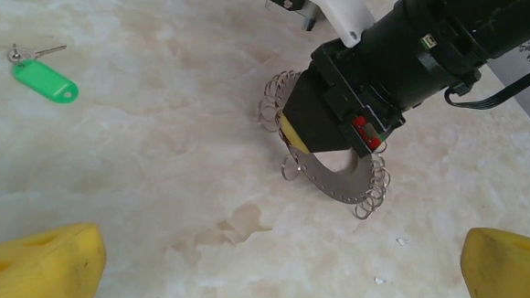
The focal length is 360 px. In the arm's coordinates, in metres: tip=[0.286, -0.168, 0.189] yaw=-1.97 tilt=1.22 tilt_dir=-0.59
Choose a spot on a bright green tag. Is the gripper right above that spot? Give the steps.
Bright green tag: pixel (44, 81)
Where the gripper would land: below the image
Error right in the image: about -0.121 m
Error up in the image: about 0.161 m
Image right, in the arm's axes = (cos(yaw), sin(yaw)) = (cos(-1.97), sin(-1.97)) = (-0.389, -0.921)
Image up, in the arm's axes = (-sin(yaw), cos(yaw)) = (0.921, -0.389)
Move = error right * image right + error up * image up = -0.121 * (-0.389, -0.921) + 0.161 * (0.921, -0.389) = (0.195, 0.049) m
Target = tip + move = (0.286, -0.168) + (0.195, 0.049) = (0.481, -0.119) m
Distance to move = sqrt(0.195^2 + 0.049^2) = 0.201 m
Lined up (within 0.02 m)? 0.201 >= 0.02, so no
